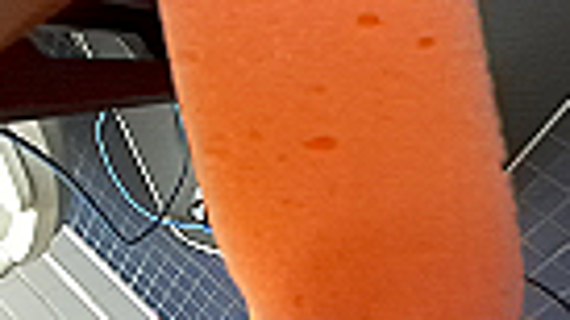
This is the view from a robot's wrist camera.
- Of the spot at (x=31, y=247) and the spot at (x=526, y=193), which one is farther from the camera?
- That would be the spot at (x=526, y=193).
- Checking: how far is the spot at (x=534, y=89) from my camera right now? [mm]
- Roughly 310 millimetres from the viewpoint.
- Is the spot at (x=118, y=280) less than 510 millimetres out from the lens?
- No
- what is distance of the spot at (x=68, y=272) to the camera
[mm]
- 1031 millimetres from the camera.
- please estimate depth for the spot at (x=106, y=197)
[mm]
- About 995 millimetres from the camera.
- What distance separates the spot at (x=160, y=317) from the camera? [mm]
- Approximately 1045 millimetres.
